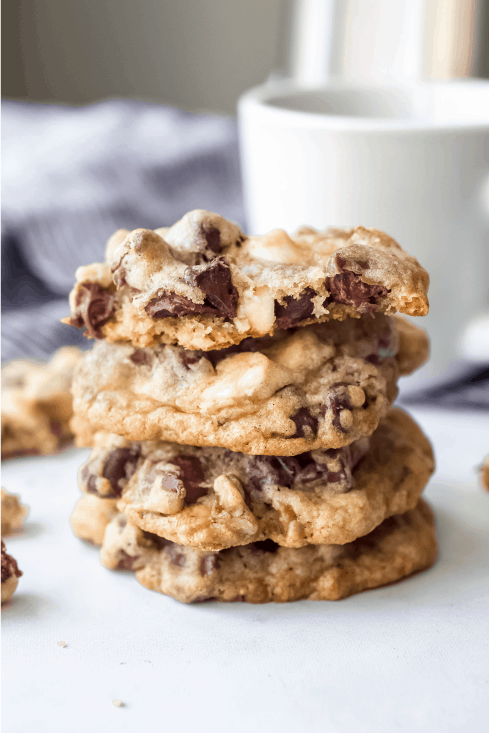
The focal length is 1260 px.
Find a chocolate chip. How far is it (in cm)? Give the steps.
Pixel: (176, 306)
Opposite edges: (145, 305), (215, 308)
Apparent size = √((215 − 145)² + (308 − 305)²) = 70 px
True size ≈ 1.4 cm
Depth = focal length × true size ÷ apparent size = 1260 × 1.4 ÷ 70 = 25.2 cm
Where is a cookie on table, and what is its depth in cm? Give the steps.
Pixel: (239, 283)
Opposite edges: (72, 292), (423, 271)
Apparent size = √((423 − 72)² + (292 − 271)²) = 352 px
True size ≈ 7.2 cm
Depth = focal length × true size ÷ apparent size = 1260 × 7.2 ÷ 352 = 25.8 cm
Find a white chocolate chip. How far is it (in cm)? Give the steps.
Pixel: (243, 381)
Opposite edges: (198, 399), (283, 366)
Apparent size = √((283 − 198)² + (399 − 366)²) = 91 px
True size ≈ 1.8 cm
Depth = focal length × true size ÷ apparent size = 1260 × 1.8 ÷ 91 = 24.9 cm
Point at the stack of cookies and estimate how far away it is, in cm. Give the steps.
Pixel: (252, 413)
Opposite edges: (197, 210), (305, 597)
Apparent size = √((305 − 197)² + (597 − 210)²) = 402 px
True size ≈ 8.4 cm
Depth = focal length × true size ÷ apparent size = 1260 × 8.4 ÷ 402 = 26.3 cm
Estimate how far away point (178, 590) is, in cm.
26.7
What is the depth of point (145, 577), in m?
0.273
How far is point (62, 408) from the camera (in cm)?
35.5
